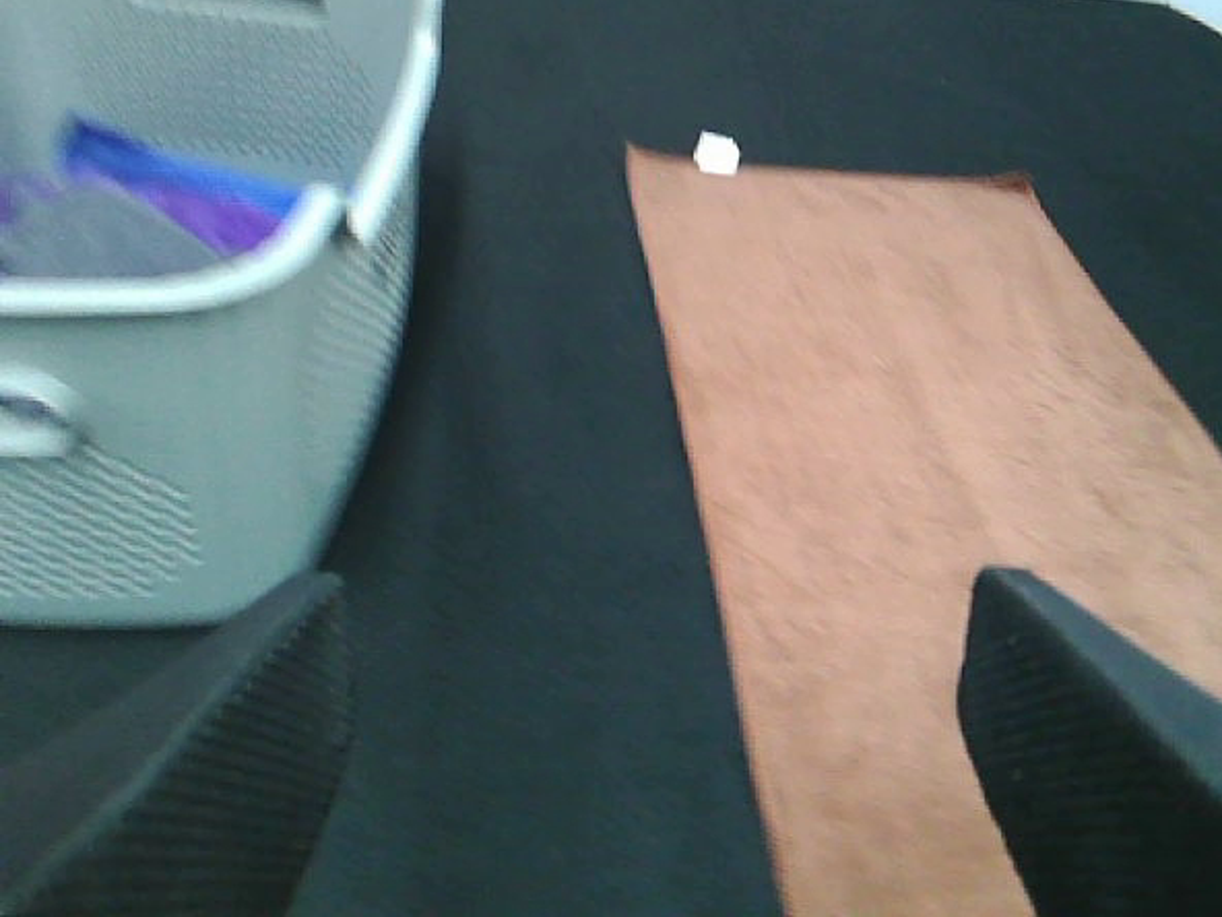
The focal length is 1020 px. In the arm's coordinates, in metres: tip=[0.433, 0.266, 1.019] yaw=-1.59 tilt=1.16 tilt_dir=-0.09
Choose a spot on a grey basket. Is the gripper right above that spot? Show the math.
Grey basket: pixel (190, 412)
Where the gripper would land: below the picture
Offset right in the picture ≈ -0.123 m
Offset up in the picture ≈ 0.169 m
Picture right, in the arm's axes = (cos(yaw), sin(yaw)) = (cos(-1.59), sin(-1.59)) = (-0.019, -1.000)
Picture up, in the arm's axes = (-sin(yaw), cos(yaw)) = (1.000, -0.019)
Move = offset right × picture right + offset up × picture up = -0.123 × (-0.019, -1.000) + 0.169 × (1.000, -0.019) = (0.171, 0.120) m
New position = tip + move = (0.433, 0.266) + (0.171, 0.120) = (0.604, 0.386) m
Length of the move = √(0.171² + 0.120²) = 0.209 m
Lined up (within 0.02 m)? 0.209 ≥ 0.02, so no
